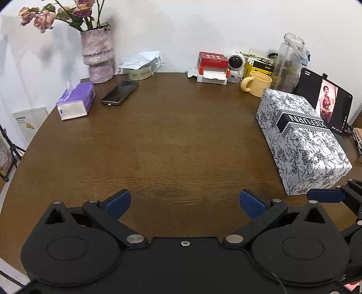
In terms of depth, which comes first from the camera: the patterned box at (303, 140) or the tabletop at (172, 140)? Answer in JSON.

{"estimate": "patterned box"}

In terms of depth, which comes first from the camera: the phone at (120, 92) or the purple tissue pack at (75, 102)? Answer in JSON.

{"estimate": "purple tissue pack"}

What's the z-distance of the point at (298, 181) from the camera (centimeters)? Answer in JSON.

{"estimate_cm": 26.6}

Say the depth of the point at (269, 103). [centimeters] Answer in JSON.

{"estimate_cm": 38.5}

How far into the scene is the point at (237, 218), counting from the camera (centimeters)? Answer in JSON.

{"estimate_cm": 26.9}

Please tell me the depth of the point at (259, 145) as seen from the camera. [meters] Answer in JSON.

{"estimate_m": 0.397}

